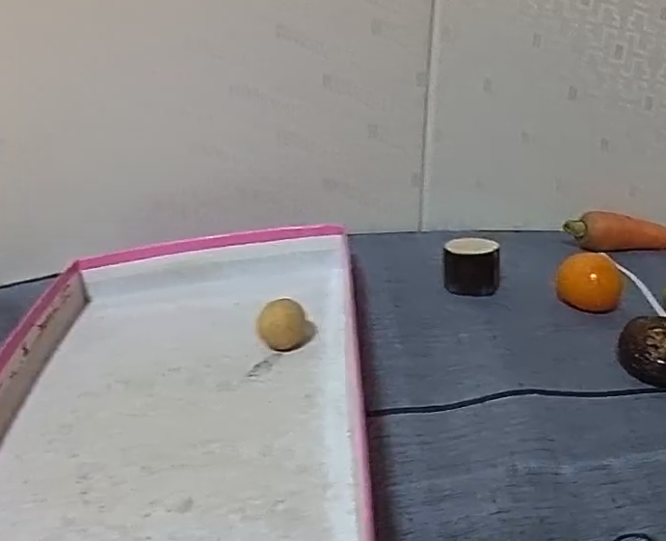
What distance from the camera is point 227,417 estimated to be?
0.255m

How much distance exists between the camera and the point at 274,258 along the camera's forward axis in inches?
15.01

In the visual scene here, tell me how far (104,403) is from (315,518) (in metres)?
0.137

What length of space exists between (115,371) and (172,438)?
7.6 centimetres

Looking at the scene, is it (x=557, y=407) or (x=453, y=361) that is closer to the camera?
(x=557, y=407)

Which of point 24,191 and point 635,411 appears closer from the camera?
point 635,411

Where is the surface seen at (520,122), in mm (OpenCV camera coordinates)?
(127, -112, 408)

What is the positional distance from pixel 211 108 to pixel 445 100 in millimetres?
160

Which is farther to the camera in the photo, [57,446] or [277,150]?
[277,150]

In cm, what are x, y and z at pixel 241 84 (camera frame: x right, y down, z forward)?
(-6.8, -13.1, 39.6)

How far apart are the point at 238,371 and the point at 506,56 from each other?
0.275m

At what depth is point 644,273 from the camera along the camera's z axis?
1.214 ft

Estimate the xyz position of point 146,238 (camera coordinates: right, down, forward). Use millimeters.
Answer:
(-142, -31, 437)

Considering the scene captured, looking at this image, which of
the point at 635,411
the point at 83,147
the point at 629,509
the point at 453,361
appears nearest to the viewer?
the point at 629,509

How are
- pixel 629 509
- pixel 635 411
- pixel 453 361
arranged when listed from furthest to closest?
pixel 453 361, pixel 635 411, pixel 629 509

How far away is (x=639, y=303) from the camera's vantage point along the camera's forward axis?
33.1 cm

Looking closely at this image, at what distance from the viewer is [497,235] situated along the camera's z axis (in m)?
0.432

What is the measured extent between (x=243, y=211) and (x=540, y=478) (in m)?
0.297

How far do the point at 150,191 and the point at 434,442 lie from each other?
0.294 m

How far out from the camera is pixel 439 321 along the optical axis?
0.317m

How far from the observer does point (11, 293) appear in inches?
16.78

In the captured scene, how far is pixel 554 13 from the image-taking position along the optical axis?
374mm

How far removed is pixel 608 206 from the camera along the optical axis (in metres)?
0.431
